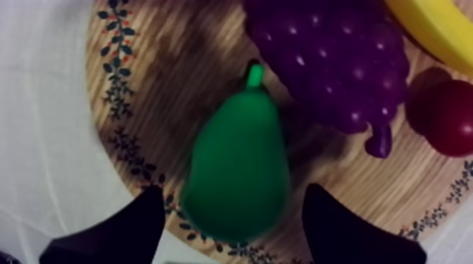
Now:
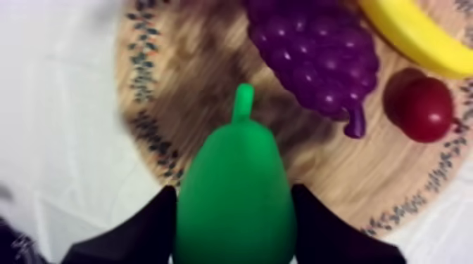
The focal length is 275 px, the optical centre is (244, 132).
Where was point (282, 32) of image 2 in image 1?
[292, 30]
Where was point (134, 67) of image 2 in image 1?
[107, 77]
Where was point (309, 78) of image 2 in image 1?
[329, 89]
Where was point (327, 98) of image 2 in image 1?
[352, 115]
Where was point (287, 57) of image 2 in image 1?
[300, 62]
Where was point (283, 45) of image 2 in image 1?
[294, 48]
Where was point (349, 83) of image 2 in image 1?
[379, 97]
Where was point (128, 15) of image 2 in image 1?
[100, 13]
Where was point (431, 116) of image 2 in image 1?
[463, 128]
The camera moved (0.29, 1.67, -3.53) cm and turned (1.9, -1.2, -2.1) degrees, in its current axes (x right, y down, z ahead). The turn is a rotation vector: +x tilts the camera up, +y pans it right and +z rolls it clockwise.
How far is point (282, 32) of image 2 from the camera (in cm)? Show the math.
Match in image 1: (292, 30)
Lens distortion: too large to triangulate
Estimated depth ≈ 13.9 cm
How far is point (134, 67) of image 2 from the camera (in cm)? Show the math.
Match in image 1: (107, 77)
Lens distortion: too large to triangulate
Estimated depth ≈ 19.0 cm
